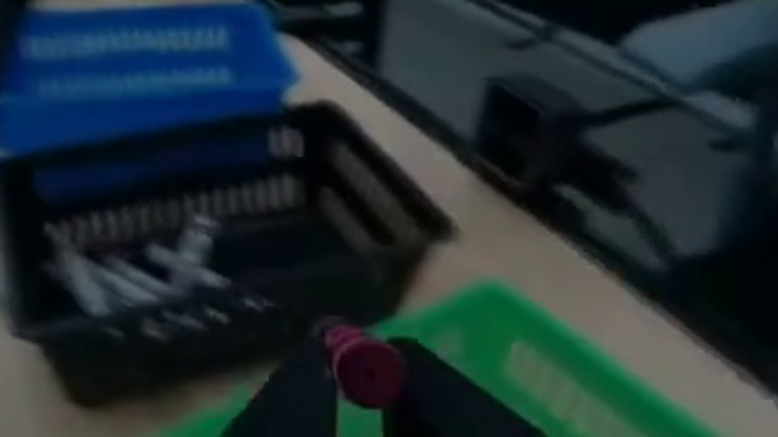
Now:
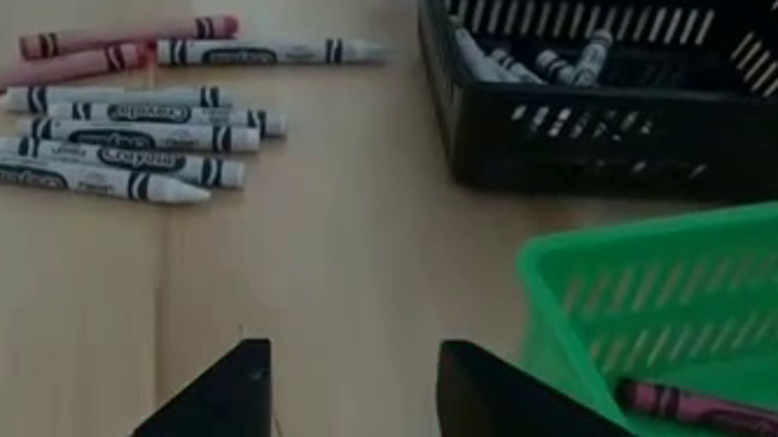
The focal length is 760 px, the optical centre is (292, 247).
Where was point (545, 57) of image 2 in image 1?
[154, 254]
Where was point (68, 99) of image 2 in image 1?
out of view
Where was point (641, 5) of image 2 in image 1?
[232, 187]
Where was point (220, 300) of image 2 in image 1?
out of view
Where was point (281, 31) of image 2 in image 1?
out of view
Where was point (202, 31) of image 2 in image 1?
out of view
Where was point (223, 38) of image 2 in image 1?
out of view
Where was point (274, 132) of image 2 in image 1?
out of view
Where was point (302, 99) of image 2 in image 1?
out of view
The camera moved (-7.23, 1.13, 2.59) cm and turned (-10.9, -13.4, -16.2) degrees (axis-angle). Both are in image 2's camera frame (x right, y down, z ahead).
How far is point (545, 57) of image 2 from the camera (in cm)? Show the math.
Same point in image 1: (154, 254)
Lens distortion: small
Corrected for the turn = (154, 254) rotated by (10.9, 13.4, 16.2) degrees = (355, 96)
Disparity in x = 355 - 545 = -190 px
Pixels from centre = 355 - 292 = 63 px
Depth = (focal length × move right - pixels from centre × move ahead) / disparity = (760 × (-7.23) - 63 × 2.59) / (-190) = (-5494.8 - 163.17) / (-190) = -5657.97 / (-190) = 29.8 cm
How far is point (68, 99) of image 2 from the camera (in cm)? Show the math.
Same point in image 1: out of view, so can't triangulate
Depth ≈ 26.7 cm
